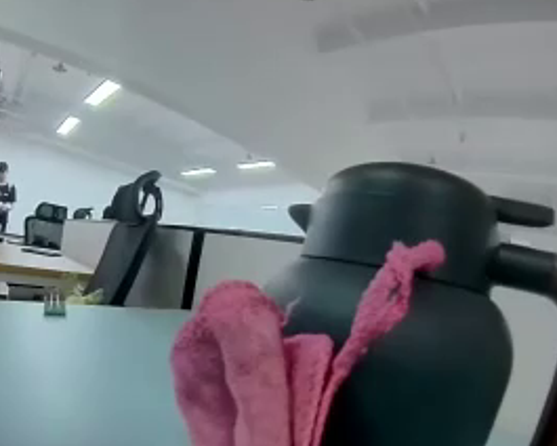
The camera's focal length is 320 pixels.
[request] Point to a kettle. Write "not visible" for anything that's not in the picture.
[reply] [421, 331]
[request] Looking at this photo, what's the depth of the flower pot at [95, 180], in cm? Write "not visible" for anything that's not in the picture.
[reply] not visible
